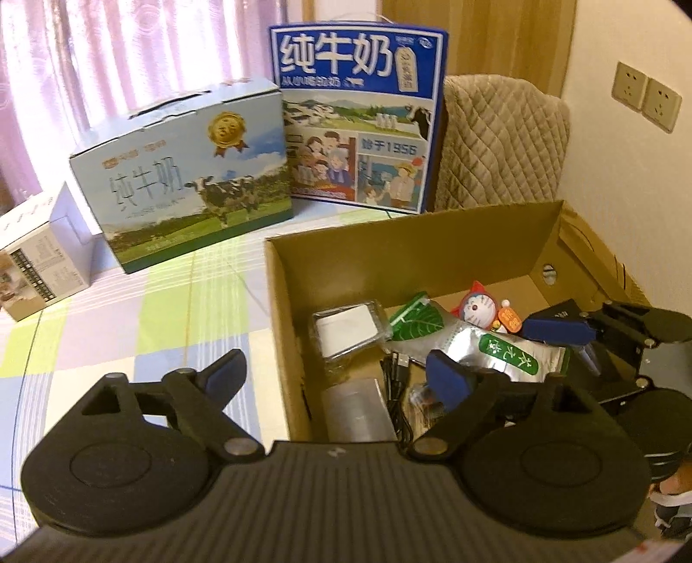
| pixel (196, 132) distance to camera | 32.3 centimetres. |
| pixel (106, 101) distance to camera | 88.7 centimetres. |
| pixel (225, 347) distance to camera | 33.2 centimetres. |
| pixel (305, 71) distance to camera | 35.7 centimetres. |
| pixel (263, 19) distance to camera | 86.7 centimetres. |
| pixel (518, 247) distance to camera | 34.1 centimetres. |
